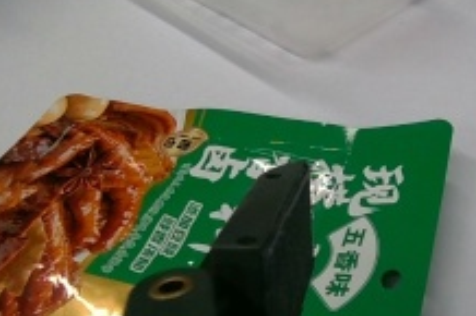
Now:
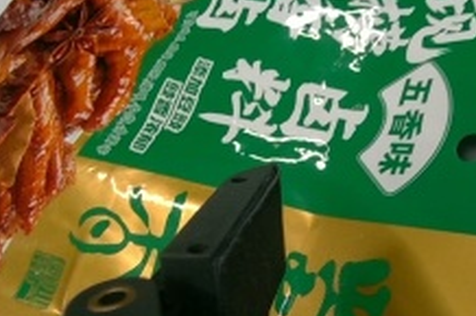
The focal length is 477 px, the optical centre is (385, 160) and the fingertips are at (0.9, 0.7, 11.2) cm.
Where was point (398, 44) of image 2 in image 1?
[342, 201]
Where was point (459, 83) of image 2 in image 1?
[384, 234]
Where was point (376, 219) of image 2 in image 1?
out of view
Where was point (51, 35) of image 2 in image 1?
[62, 171]
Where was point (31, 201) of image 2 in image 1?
[37, 309]
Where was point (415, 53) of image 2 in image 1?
[355, 209]
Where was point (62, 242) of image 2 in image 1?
out of view
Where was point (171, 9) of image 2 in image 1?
[168, 160]
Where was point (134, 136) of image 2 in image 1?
[133, 258]
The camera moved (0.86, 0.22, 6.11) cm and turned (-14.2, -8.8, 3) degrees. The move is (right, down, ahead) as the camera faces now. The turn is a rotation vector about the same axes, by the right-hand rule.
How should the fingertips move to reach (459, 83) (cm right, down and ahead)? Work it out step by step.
In image 1: (384, 234)
Lens distortion: small
Corrected for the turn = (384, 234) rotated by (14.2, 8.8, -3) degrees = (459, 113)
Disparity in y = 113 - 83 = 30 px
Pixels from centre = 113 - 160 = -47 px
Depth = (focal length * move down - pixels from centre * move ahead) / disparity = (477 * 0.22 - (-47) * 6.11) / 30 = (104.94 - (-287.17)) / 30 = 392.11 / 30 = 13.1 cm
Right of the camera = (x - centre x) * depth / focal length = (459 - 385) * 13.1 / 477 = 2.0 cm
Down from the camera = (y - centre y) * depth / focal length = (83 - 160) * 13.1 / 477 = -2.1 cm
Offset = (right, down, depth) - fingertips = (2.0, -2.1, 13.1) - (0.9, 0.7, 11.2) = (1.1, -2.8, 1.9) cm
If I closed now, would that point be between the fingertips? no
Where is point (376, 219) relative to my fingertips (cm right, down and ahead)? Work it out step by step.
In image 1: out of view, so can't triangulate
Estimated depth: about 12.1 cm
Right of the camera = (x - centre x) * depth / focal length = (376 - 385) * 12.1 / 477 = -0.2 cm
Down from the camera = (y - centre y) * depth / focal length = (219 - 160) * 12.1 / 477 = 1.5 cm
Offset = (right, down, depth) - fingertips = (-0.2, 1.5, 12.1) - (0.9, 0.7, 11.2) = (-1.1, 0.8, 0.9) cm
If I closed now, would that point be between the fingertips? maybe
